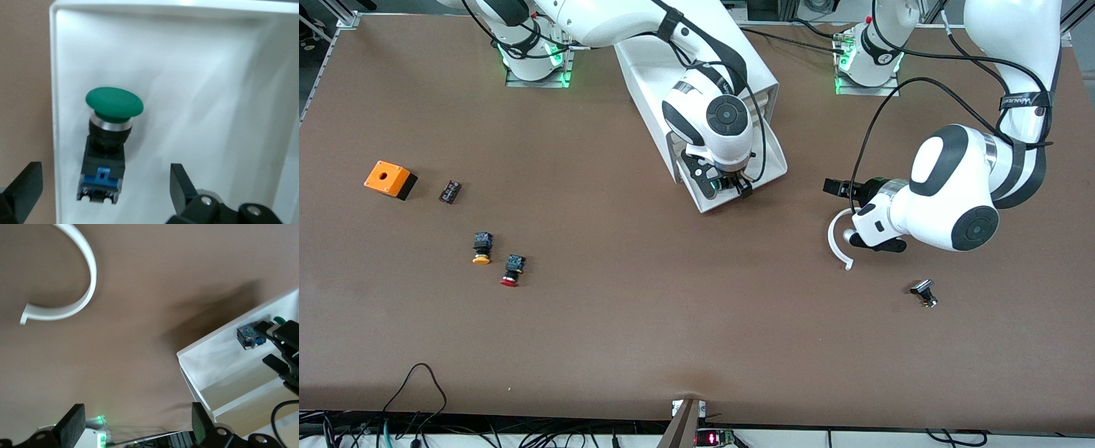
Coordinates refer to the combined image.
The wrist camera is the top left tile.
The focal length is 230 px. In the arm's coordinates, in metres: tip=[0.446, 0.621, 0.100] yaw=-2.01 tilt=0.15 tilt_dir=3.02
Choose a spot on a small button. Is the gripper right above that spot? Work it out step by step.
Small button: pixel (109, 145)
Where the gripper would land: (108, 169)
Offset right in the image ≈ 0.002 m
Offset up in the image ≈ 0.025 m
Image right, in the arm's axes = (cos(yaw), sin(yaw)) = (cos(-2.01), sin(-2.01)) = (-0.425, -0.905)
Image up, in the arm's axes = (-sin(yaw), cos(yaw)) = (0.905, -0.425)
Move = offset right × image right + offset up × image up = 0.002 × (-0.425, -0.905) + 0.025 × (0.905, -0.425) = (0.022, -0.012) m
Target = tip + move = (0.446, 0.621) + (0.022, -0.012) = (0.468, 0.609) m
Length of the move = √(0.022² + (-0.012)²) = 0.025 m
Lined up (within 0.02 m)? 0.025 ≥ 0.02, so no
